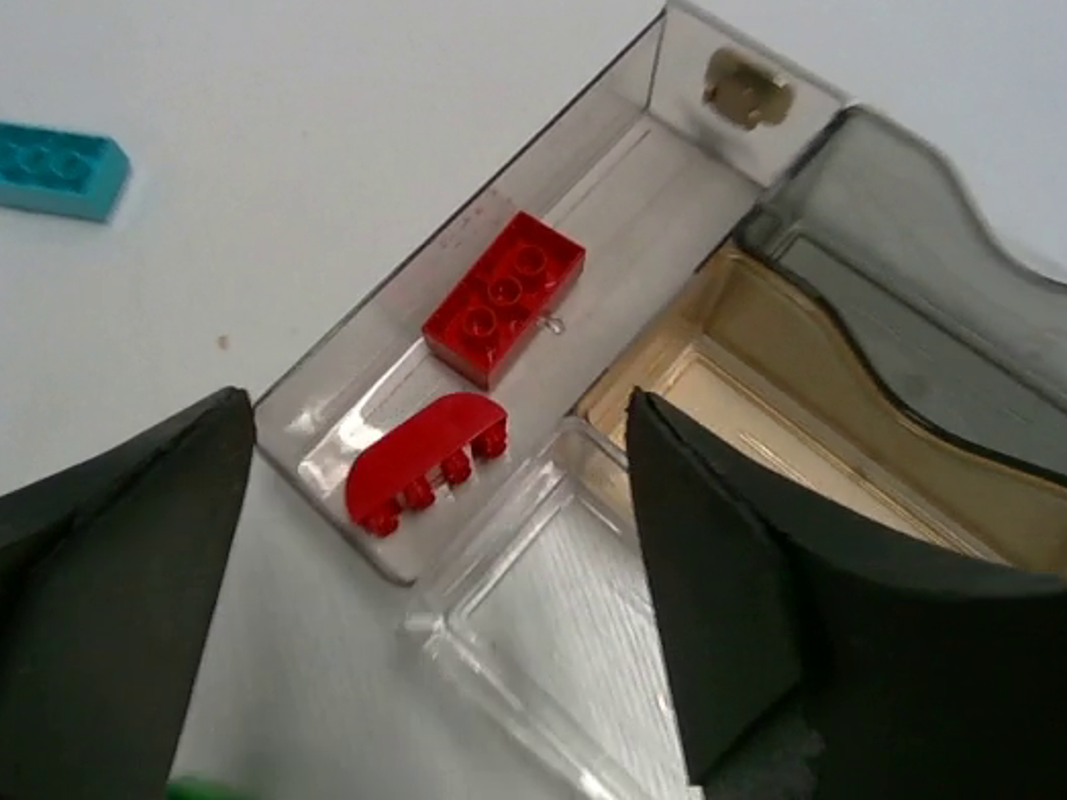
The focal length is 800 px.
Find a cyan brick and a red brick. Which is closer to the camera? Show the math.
Cyan brick: at (45, 168), depth ≈ 34.7 cm
Red brick: at (504, 298), depth ≈ 30.8 cm
Compare the depths: 30.8 < 34.7
Closer to the camera: red brick
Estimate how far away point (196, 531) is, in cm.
12.0
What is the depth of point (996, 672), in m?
0.050
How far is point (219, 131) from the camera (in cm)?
37.5
